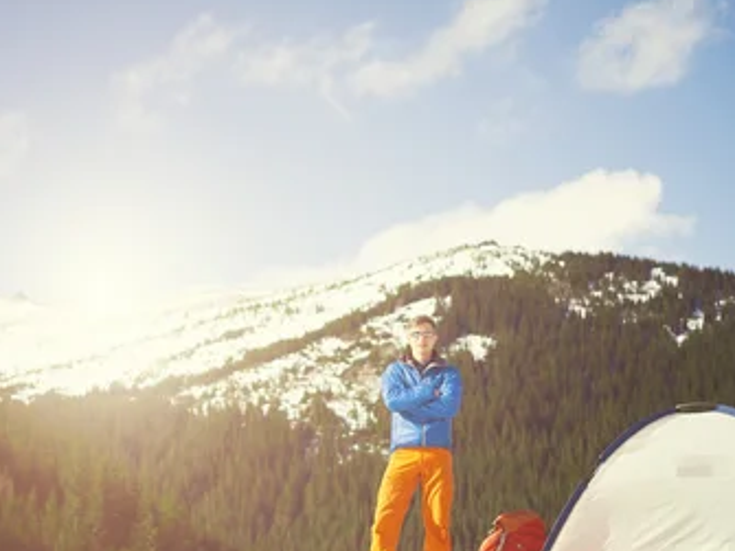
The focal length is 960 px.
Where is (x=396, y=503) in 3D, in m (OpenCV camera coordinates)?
(0.30, 2.43, 10.32)

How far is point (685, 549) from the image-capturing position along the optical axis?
411 inches

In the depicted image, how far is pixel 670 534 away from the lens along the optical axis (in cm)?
1054

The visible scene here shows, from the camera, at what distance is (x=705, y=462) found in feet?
35.2

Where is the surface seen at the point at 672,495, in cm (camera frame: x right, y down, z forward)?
(334, 240, 1069)

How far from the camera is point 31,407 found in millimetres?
34023

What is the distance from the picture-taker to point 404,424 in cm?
1052

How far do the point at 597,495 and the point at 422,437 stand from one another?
7.28 feet

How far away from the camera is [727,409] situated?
1052 cm

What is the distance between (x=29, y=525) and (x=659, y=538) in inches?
783

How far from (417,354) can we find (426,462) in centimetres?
120

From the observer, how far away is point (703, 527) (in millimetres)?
10417

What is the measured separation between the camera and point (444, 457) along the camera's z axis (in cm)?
1045

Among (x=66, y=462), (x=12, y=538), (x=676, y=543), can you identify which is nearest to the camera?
(x=676, y=543)

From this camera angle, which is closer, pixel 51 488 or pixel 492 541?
pixel 492 541

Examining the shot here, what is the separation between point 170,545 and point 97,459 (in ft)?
11.9

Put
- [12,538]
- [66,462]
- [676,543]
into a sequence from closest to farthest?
[676,543] → [12,538] → [66,462]

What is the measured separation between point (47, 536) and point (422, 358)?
1923 cm

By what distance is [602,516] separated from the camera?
10.8 m

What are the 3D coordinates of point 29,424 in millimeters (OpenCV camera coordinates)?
(-11315, 4989, 32167)

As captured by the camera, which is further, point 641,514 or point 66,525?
point 66,525

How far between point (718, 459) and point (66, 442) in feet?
86.8
